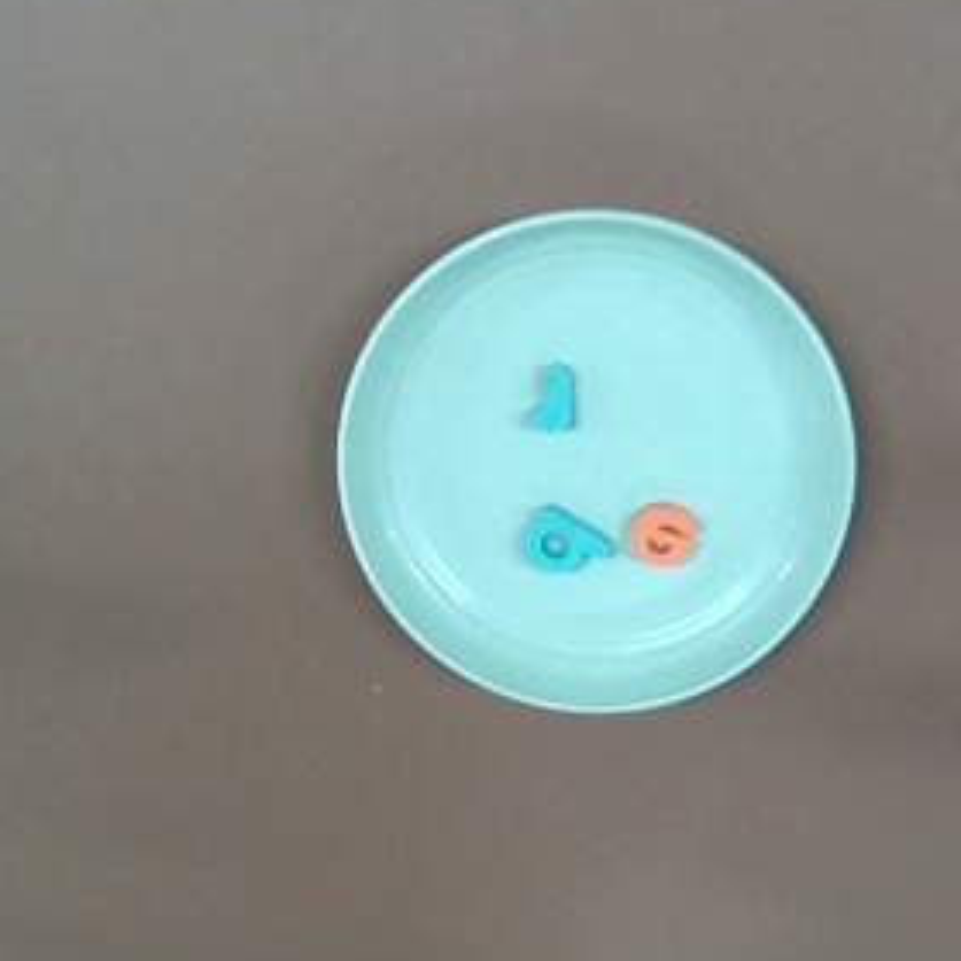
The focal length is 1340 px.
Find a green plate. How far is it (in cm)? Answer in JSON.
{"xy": [456, 353], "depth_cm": 51.6}
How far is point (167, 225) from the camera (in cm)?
51.0
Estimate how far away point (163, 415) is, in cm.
53.5
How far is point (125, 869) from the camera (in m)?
0.604
